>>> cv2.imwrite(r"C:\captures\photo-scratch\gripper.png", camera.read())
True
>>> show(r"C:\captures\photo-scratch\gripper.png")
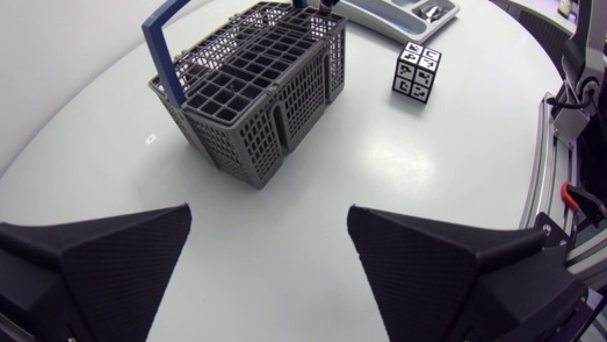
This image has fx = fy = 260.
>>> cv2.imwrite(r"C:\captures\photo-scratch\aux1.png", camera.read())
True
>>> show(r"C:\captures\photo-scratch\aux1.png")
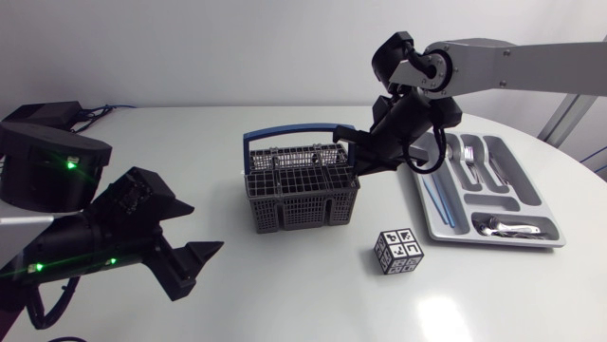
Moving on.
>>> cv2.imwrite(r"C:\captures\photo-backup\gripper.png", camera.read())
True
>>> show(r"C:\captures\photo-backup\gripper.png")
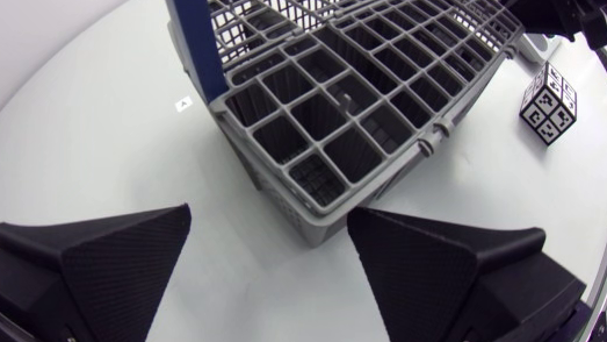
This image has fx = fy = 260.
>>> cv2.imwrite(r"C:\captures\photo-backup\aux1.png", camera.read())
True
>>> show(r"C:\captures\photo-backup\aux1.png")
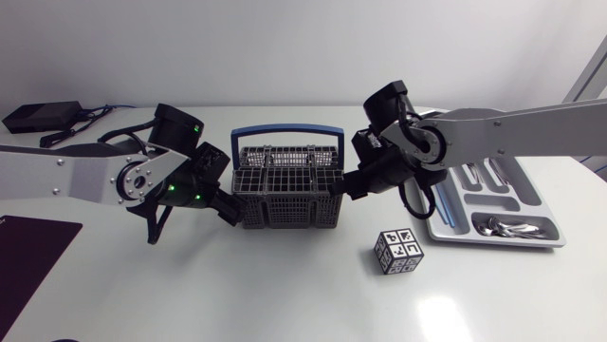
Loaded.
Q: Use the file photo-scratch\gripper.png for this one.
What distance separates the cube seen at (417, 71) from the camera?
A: 32.7 cm
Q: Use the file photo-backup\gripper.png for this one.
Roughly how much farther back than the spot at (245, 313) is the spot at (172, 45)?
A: 11.3 cm
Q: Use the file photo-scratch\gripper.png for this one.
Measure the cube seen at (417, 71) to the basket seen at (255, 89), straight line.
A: 23.6 cm
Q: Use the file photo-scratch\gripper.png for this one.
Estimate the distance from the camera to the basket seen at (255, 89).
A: 23.0 cm
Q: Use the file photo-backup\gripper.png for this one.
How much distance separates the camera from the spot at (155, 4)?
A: 33.9 cm
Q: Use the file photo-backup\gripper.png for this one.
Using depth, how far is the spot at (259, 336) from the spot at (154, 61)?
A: 32.8 cm
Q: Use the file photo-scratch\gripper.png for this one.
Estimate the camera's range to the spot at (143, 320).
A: 6.1 cm
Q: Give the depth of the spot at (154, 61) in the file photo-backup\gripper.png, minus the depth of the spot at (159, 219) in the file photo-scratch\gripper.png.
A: 20.2 cm
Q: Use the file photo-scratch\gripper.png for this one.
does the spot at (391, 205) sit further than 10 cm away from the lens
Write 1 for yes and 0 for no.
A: 1
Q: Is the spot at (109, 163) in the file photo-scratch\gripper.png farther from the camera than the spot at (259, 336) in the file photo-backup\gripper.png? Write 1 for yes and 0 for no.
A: 1
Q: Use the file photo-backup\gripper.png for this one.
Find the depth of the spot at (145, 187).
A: 21.3 cm
